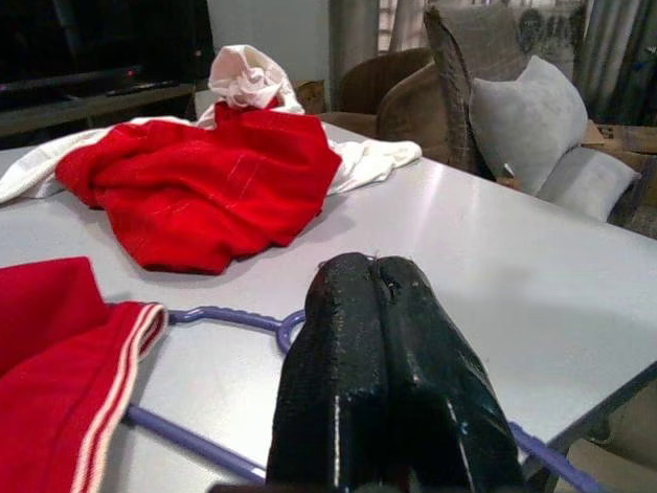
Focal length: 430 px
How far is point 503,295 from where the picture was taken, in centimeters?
I'd estimate 27.1 centimeters.
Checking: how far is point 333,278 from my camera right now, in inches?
3.3 inches or so.
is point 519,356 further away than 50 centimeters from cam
no
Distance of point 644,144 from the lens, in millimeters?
About 1098 millimeters.
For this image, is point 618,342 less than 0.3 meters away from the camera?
yes
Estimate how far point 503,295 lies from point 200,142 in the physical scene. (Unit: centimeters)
The distance is about 31.2 centimeters.
